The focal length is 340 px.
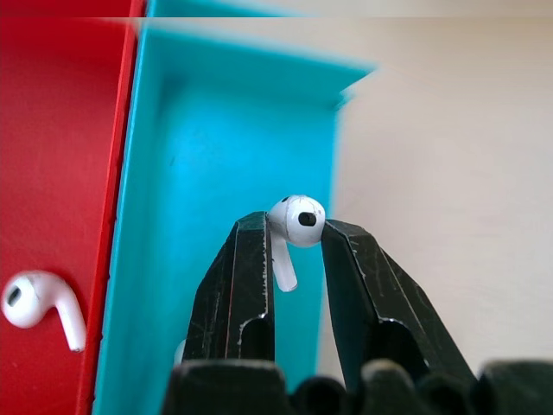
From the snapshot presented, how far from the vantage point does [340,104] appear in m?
0.147

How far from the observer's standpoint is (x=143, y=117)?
0.378ft

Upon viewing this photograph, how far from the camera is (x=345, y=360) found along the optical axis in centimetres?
7.5

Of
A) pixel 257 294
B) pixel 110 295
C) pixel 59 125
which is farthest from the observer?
pixel 59 125

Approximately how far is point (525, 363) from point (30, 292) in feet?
0.454

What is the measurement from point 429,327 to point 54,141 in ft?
0.450

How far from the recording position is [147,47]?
11.5 centimetres

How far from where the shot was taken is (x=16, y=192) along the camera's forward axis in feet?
0.412

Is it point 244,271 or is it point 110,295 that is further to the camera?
point 110,295

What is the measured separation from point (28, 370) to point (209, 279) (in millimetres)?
105

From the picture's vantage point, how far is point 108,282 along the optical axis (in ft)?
0.352

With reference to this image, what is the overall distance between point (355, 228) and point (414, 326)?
3.2 centimetres

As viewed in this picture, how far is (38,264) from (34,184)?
0.030 meters

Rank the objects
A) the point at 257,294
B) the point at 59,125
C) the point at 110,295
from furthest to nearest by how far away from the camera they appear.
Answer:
the point at 59,125 → the point at 110,295 → the point at 257,294

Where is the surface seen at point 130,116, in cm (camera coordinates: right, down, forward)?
(-4.4, -2.8, 10.8)

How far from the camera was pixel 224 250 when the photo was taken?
0.078 metres

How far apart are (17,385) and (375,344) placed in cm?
13.3

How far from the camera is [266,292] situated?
6.5 cm

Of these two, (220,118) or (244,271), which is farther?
(220,118)

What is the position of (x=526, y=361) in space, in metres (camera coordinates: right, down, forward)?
(0.039, 0.024, 0.051)

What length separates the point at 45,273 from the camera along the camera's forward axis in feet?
0.407

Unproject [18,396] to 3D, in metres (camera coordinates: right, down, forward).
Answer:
(-0.092, 0.070, 0.124)

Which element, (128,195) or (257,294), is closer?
(257,294)
